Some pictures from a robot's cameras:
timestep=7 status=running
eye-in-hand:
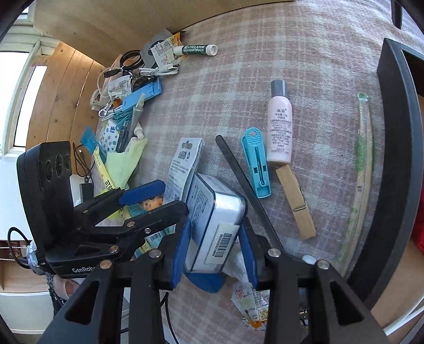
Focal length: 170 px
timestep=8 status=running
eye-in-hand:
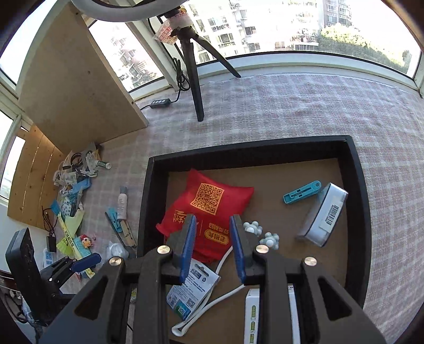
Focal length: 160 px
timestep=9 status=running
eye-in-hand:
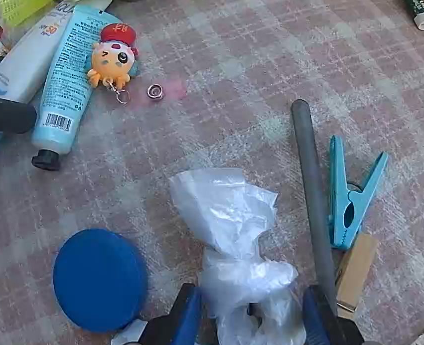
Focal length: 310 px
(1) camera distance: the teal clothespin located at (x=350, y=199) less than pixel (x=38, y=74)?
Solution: Yes
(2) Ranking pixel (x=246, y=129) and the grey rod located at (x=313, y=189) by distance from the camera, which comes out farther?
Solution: Pixel (x=246, y=129)
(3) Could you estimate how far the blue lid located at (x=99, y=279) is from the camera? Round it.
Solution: 13 centimetres
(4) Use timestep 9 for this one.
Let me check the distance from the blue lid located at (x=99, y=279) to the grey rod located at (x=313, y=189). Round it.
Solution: 11 centimetres
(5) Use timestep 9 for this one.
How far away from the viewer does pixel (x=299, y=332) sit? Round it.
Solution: 11 centimetres
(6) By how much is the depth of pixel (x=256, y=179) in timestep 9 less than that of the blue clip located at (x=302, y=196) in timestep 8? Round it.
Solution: 4 centimetres
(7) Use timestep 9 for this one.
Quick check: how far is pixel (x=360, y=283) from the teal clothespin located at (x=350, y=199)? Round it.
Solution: 4 centimetres
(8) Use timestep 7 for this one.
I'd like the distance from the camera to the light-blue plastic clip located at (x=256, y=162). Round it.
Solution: 12 centimetres
